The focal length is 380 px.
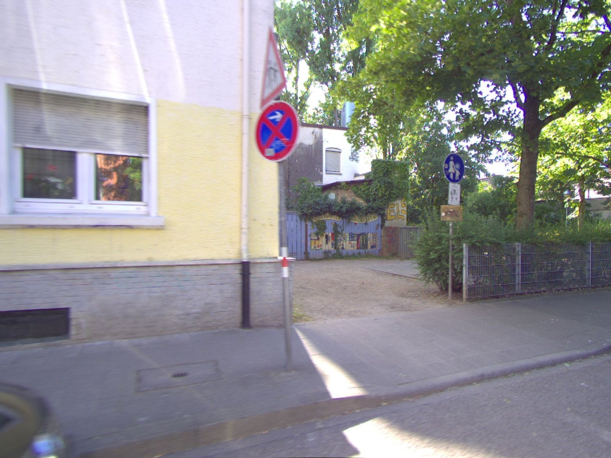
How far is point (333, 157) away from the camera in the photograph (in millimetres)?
24613

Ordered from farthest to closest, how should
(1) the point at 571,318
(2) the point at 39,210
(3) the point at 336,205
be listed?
(3) the point at 336,205 > (1) the point at 571,318 > (2) the point at 39,210

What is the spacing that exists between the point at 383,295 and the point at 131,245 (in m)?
5.12

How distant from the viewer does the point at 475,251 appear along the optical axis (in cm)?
847

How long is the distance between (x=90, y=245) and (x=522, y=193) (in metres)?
9.16

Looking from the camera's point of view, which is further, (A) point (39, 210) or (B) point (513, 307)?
(B) point (513, 307)

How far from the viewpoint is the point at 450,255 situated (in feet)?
26.2

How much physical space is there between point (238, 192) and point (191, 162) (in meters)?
0.75

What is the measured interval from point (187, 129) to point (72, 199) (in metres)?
1.70

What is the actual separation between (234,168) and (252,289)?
1.73 metres

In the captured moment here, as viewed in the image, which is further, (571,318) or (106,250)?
(571,318)

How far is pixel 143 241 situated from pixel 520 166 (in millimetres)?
8634

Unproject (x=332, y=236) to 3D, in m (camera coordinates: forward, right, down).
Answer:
(18.27, 1.34, 0.33)

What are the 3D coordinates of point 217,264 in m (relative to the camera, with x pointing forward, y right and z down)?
(5.27, -1.21, 0.47)

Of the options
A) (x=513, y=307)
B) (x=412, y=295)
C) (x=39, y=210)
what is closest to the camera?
(x=39, y=210)

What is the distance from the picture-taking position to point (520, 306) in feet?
22.0

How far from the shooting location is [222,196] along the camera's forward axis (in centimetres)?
551

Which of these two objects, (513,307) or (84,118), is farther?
(513,307)

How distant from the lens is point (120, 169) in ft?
18.6

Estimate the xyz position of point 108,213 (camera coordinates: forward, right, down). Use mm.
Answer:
(5110, -2610, -203)

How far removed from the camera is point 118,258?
497cm

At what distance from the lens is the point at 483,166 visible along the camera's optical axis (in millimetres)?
33271

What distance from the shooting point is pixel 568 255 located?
8846 mm
